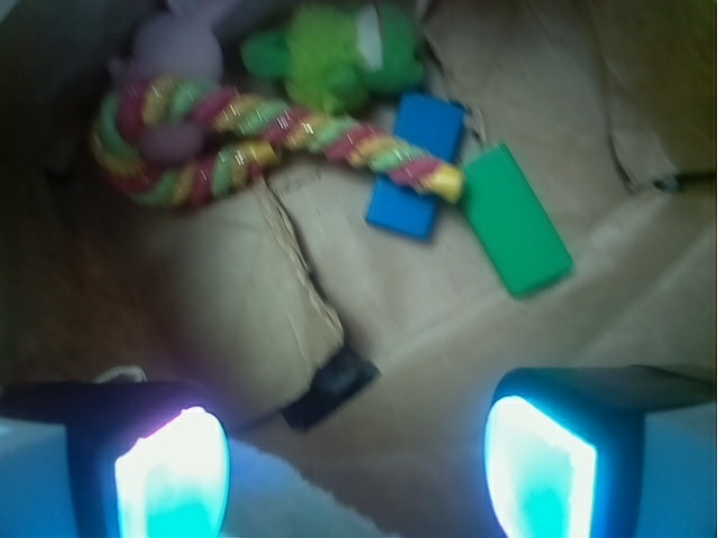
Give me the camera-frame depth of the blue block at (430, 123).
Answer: Approximately 17cm.
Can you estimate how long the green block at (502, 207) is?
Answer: Around 7cm long.
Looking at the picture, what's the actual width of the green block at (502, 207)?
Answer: Just about 3cm.
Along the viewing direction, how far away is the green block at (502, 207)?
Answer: Close to 17cm.
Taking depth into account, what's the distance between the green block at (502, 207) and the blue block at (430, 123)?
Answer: Close to 5cm.
